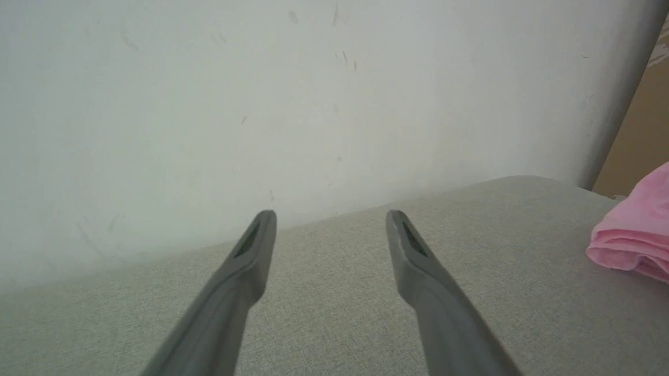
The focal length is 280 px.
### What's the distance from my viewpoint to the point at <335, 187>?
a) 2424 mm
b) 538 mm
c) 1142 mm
b

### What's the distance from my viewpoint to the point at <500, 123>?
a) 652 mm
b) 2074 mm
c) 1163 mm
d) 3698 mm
a

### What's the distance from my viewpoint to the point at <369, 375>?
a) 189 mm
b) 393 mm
a

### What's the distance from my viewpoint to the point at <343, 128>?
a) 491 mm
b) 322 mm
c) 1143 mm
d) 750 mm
a

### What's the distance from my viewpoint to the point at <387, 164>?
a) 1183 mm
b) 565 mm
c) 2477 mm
b

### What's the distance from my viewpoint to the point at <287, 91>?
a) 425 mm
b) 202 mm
a

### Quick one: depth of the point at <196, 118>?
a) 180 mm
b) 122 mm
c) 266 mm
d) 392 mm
d

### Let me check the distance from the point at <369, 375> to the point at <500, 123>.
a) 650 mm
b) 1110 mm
a

